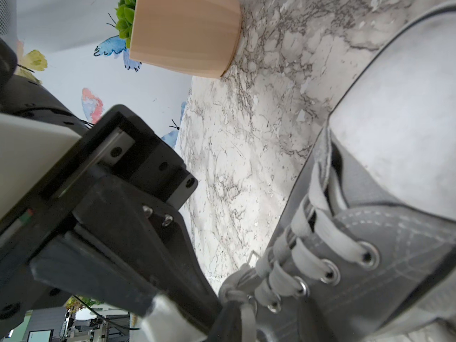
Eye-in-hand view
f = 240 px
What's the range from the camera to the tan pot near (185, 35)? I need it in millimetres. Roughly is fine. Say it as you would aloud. Two hundred eighty-seven millimetres
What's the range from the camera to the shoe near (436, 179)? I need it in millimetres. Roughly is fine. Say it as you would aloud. Sixty-six millimetres
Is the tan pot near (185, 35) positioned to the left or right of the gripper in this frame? Left
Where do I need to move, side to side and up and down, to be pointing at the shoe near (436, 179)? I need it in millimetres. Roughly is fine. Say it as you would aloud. Forty-eight millimetres to the right / fifty-eight millimetres up
